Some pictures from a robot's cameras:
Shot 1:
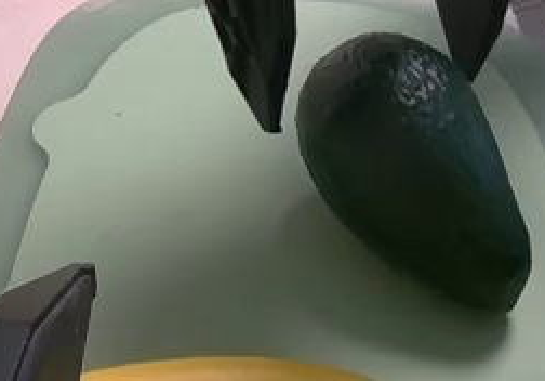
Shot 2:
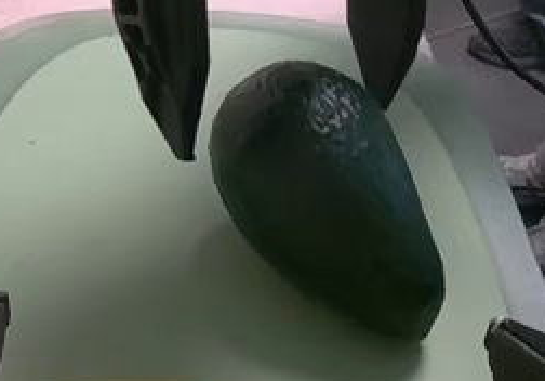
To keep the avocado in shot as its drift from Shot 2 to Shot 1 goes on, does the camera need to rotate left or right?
right
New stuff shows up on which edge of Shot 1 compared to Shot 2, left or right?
left
